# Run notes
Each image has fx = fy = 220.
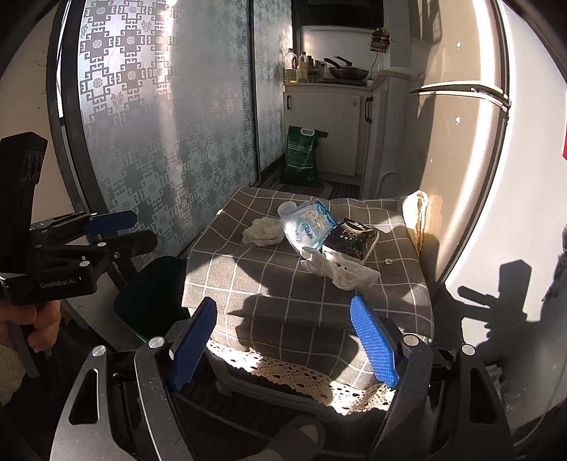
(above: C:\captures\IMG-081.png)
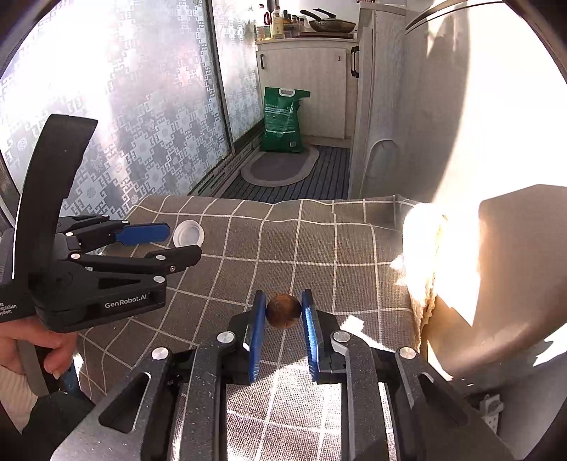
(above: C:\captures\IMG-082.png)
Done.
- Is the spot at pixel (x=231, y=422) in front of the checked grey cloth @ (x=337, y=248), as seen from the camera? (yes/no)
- yes
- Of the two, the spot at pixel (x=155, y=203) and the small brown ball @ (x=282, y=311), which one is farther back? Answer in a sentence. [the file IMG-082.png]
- For the spot at pixel (x=155, y=203) versus the small brown ball @ (x=282, y=311), the deeper object is the spot at pixel (x=155, y=203).
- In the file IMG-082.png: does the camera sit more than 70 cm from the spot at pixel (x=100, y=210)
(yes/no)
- no
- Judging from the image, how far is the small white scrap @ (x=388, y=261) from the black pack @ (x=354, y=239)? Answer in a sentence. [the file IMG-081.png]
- Going straight from the small white scrap @ (x=388, y=261) to the black pack @ (x=354, y=239) covers 5.1 cm.
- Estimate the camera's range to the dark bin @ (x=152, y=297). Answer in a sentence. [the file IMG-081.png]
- From the lens, the dark bin @ (x=152, y=297) is about 49.9 cm away.
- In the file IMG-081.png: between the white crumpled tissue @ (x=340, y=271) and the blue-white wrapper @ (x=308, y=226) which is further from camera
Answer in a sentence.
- As for the white crumpled tissue @ (x=340, y=271) and the blue-white wrapper @ (x=308, y=226), the farther away is the blue-white wrapper.
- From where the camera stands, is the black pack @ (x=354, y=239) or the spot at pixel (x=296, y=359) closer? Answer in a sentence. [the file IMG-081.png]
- In the comparison between the black pack @ (x=354, y=239) and the spot at pixel (x=296, y=359), the closer to the camera is the spot at pixel (x=296, y=359).
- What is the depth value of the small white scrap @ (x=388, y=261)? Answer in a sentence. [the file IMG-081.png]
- The small white scrap @ (x=388, y=261) lies at roughly 24.1 cm from the camera.
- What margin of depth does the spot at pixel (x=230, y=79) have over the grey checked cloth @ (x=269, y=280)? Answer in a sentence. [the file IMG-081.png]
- The spot at pixel (x=230, y=79) is farther from the camera than the grey checked cloth @ (x=269, y=280) by 52.8 cm.
